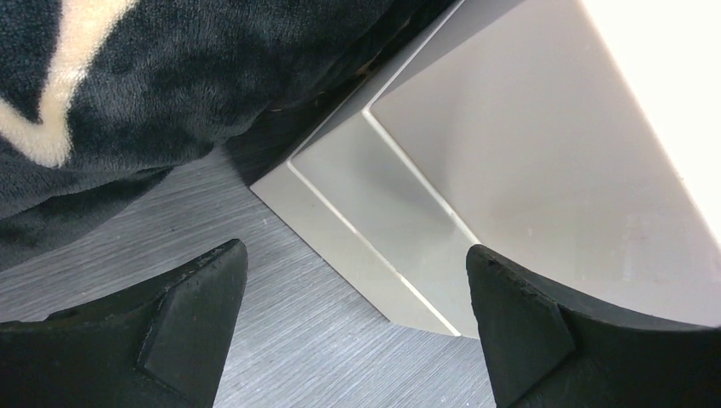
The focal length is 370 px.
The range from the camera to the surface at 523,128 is 10.7 centimeters.
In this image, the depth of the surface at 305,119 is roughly 31.0 centimeters.
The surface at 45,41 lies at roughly 10.3 centimeters from the camera.
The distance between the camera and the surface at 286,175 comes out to 22.0 centimeters.
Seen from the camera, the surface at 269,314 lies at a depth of 27.0 centimeters.
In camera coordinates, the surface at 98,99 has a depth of 12.5 centimeters.
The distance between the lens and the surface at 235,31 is 14.3 centimeters.
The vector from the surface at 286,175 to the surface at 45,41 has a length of 12.8 centimeters.
